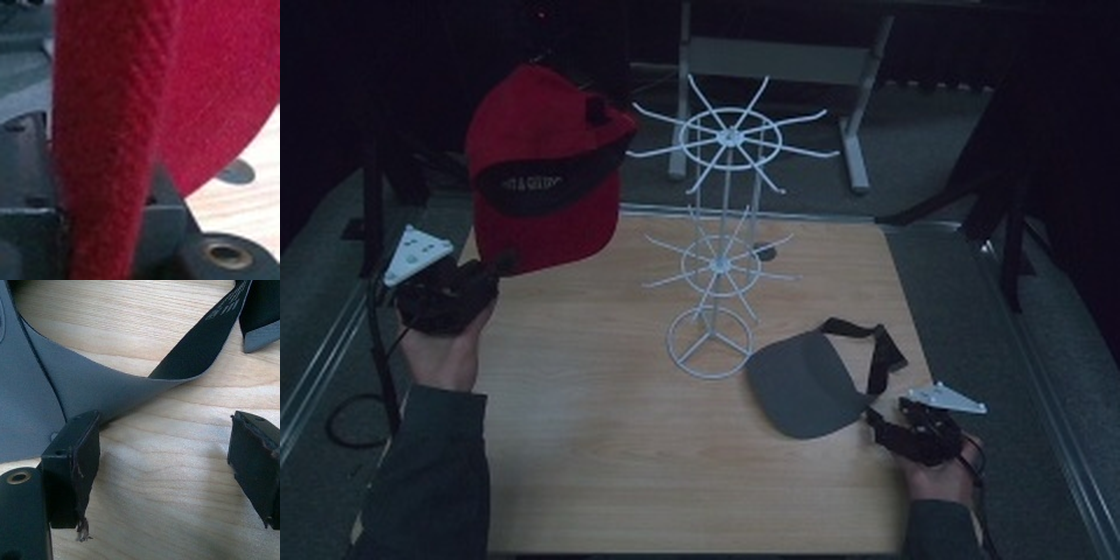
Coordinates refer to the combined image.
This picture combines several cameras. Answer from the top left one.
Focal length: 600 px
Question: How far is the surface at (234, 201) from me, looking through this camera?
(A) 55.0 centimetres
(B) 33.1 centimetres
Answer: A

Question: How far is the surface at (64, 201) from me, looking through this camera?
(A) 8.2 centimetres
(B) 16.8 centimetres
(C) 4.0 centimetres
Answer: A

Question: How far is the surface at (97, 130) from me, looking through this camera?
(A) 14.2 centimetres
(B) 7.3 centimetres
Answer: B

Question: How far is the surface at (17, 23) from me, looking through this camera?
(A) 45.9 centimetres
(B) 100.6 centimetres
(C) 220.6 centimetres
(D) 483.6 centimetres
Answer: C

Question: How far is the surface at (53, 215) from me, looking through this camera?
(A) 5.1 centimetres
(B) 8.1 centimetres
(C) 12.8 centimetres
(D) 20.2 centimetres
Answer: B

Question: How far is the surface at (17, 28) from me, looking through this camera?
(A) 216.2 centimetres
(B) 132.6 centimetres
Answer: A

